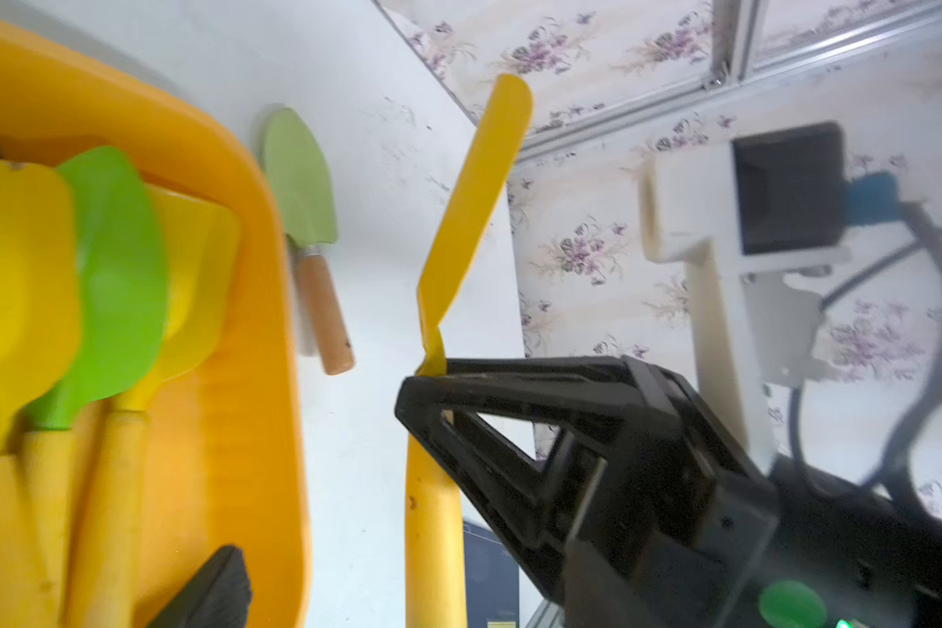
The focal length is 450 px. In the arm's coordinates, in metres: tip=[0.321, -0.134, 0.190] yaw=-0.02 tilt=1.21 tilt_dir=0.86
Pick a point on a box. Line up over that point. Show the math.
Box: at (280, 330)
Going straight down, the gripper lands at: (47, 529)
Error right in the image ~ 0.065 m
Error up in the image ~ 0.085 m
Image right, in the arm's axes = (cos(yaw), sin(yaw)) = (cos(-0.02), sin(-0.02)) = (1.000, -0.020)
Image up, in the arm's axes = (-sin(yaw), cos(yaw)) = (0.020, 1.000)
Move = error right * image right + error up * image up = 0.065 * (1.000, -0.020) + 0.085 * (0.020, 1.000) = (0.067, 0.084) m
Target = tip + move = (0.321, -0.134) + (0.067, 0.084) = (0.388, -0.050) m
Distance to move = sqrt(0.067**2 + 0.084**2) = 0.107 m
Already lined up (within 0.02 m)? 0.107 >= 0.02, so no
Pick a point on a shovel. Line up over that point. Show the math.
Shovel: at (469, 211)
Going straight down, the gripper lands at: (47, 529)
Error right in the image ~ 0.024 m
Error up in the image ~ 0.091 m
Image right, in the arm's axes = (cos(yaw), sin(yaw)) = (cos(-0.02), sin(-0.02)) = (1.000, -0.020)
Image up, in the arm's axes = (-sin(yaw), cos(yaw)) = (0.020, 1.000)
Move = error right * image right + error up * image up = 0.024 * (1.000, -0.020) + 0.091 * (0.020, 1.000) = (0.026, 0.091) m
Target = tip + move = (0.321, -0.134) + (0.026, 0.091) = (0.347, -0.043) m
Distance to move = sqrt(0.026**2 + 0.091**2) = 0.095 m
Already lined up (within 0.02 m)? 0.095 >= 0.02, so no
